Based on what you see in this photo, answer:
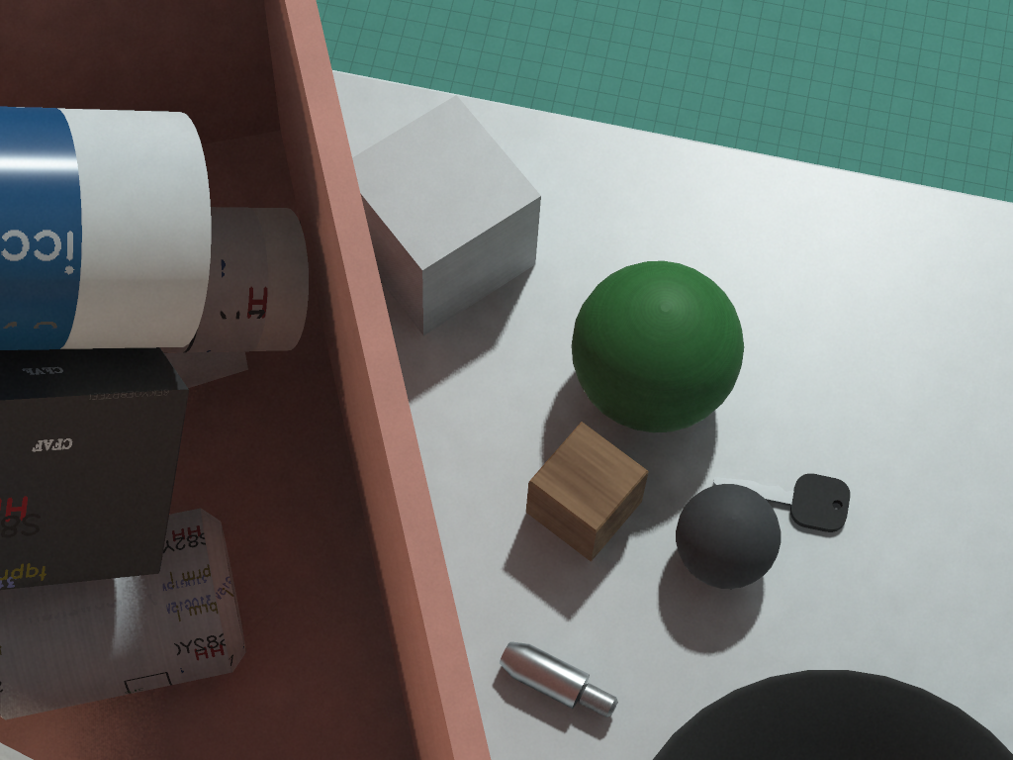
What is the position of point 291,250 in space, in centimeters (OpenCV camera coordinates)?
(-7.7, -4.6, 77.5)

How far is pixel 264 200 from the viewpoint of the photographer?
90.0 cm

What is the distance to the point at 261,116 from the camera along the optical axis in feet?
2.96

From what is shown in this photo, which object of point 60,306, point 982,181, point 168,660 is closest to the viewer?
point 60,306

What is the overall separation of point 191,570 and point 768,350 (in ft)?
0.85

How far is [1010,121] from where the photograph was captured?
1.72m

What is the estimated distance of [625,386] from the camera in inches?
32.12

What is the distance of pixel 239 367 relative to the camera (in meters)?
0.83

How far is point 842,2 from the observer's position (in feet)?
5.78

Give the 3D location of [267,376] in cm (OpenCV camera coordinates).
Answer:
(-9.5, -0.1, 86.6)

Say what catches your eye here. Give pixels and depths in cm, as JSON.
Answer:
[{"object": "block", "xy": [586, 491], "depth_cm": 81.7}]

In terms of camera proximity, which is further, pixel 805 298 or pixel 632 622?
pixel 805 298

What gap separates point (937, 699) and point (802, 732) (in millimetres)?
51

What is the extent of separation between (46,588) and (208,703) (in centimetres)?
8.3

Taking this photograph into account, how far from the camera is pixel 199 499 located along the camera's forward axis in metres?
0.84

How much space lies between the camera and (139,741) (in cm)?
80.1

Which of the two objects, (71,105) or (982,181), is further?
(982,181)

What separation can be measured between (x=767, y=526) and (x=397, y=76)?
0.97 m
